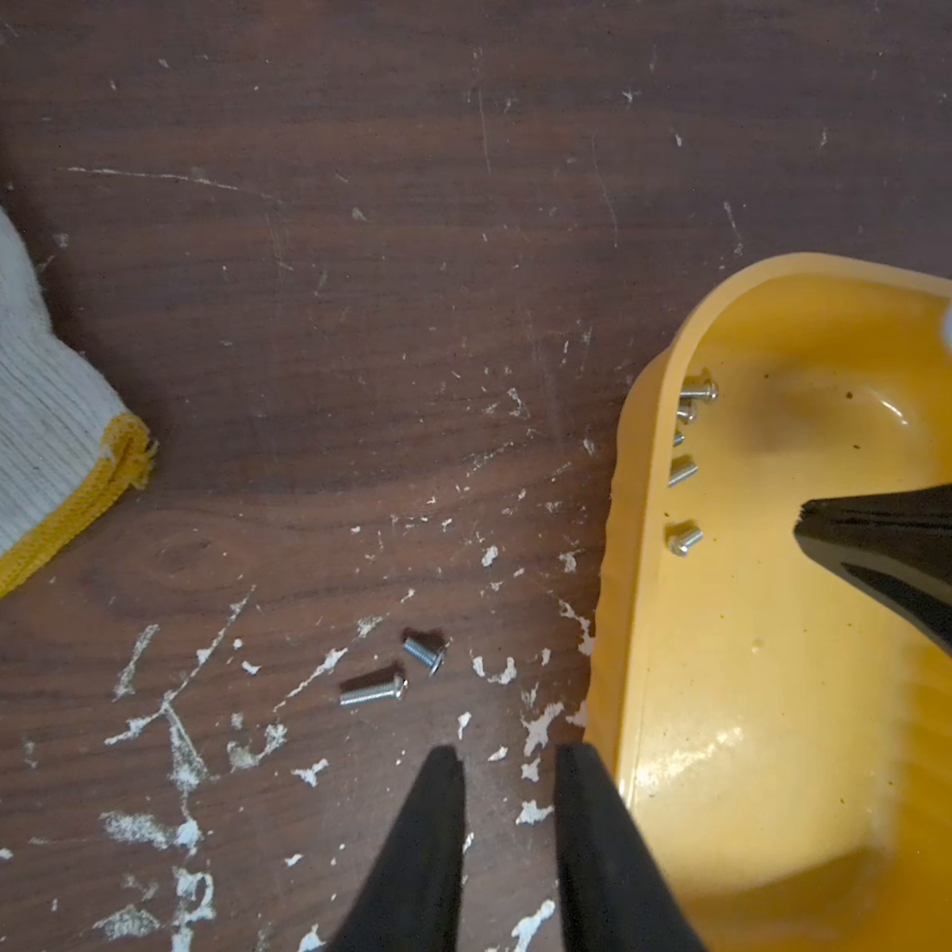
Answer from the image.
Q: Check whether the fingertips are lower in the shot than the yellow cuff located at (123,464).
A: yes
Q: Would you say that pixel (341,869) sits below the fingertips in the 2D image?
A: yes
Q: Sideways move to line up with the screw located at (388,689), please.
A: left 4.1 cm
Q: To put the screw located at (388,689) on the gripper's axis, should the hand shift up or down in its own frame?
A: down
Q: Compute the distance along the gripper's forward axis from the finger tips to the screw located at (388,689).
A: 7.7 cm
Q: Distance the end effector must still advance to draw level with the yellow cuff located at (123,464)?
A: 9.5 cm
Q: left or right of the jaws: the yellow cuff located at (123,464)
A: left
